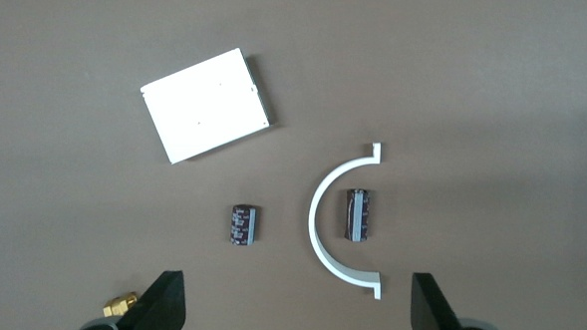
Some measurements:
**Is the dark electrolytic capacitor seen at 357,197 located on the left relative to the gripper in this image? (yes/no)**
no

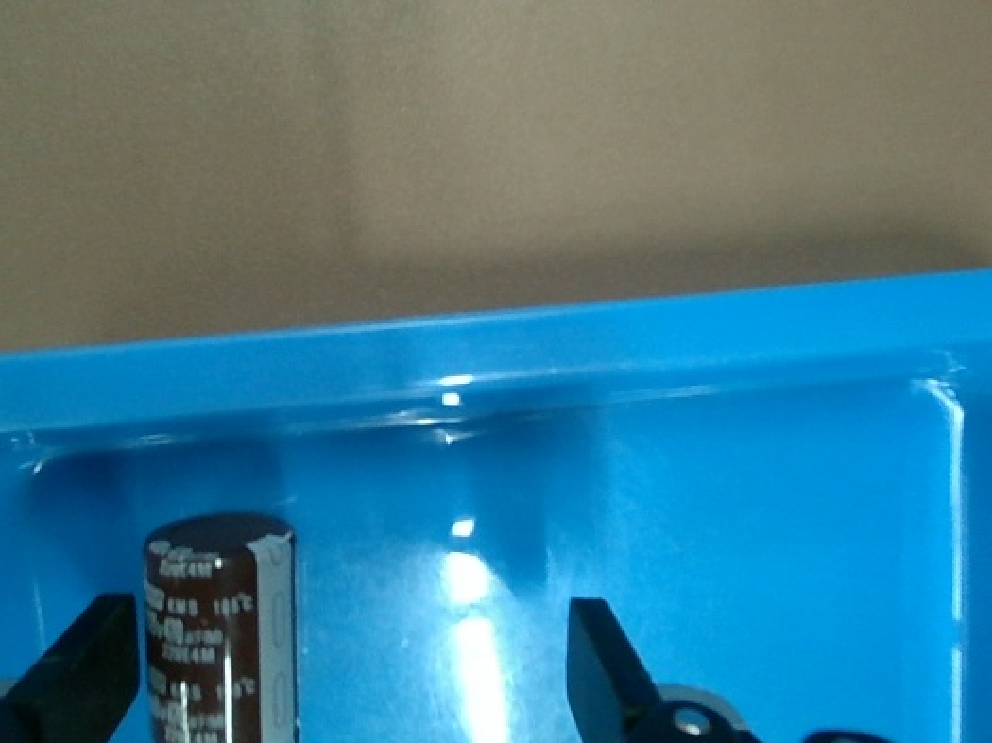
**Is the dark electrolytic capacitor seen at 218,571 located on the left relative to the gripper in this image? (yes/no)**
yes

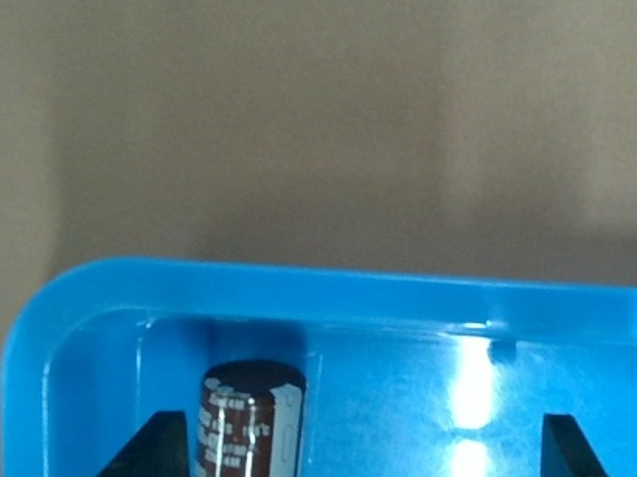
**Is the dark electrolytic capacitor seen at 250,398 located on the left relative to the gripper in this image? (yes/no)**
yes

